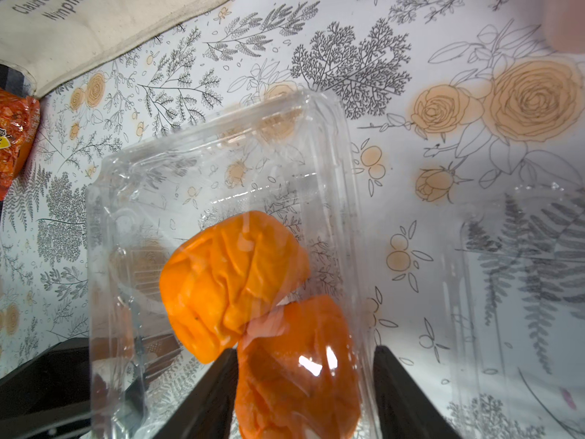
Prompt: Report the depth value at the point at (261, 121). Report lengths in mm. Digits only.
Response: 193

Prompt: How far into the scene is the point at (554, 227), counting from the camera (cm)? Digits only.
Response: 11.2

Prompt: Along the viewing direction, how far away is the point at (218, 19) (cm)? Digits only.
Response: 22.4

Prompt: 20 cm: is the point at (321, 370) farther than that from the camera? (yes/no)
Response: no

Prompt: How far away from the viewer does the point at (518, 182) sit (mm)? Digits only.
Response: 120

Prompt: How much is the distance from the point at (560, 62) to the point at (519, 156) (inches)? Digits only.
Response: 1.8

